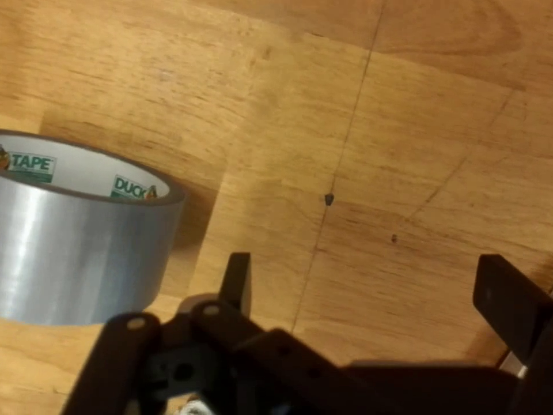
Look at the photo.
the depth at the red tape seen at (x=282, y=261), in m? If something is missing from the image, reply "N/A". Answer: N/A
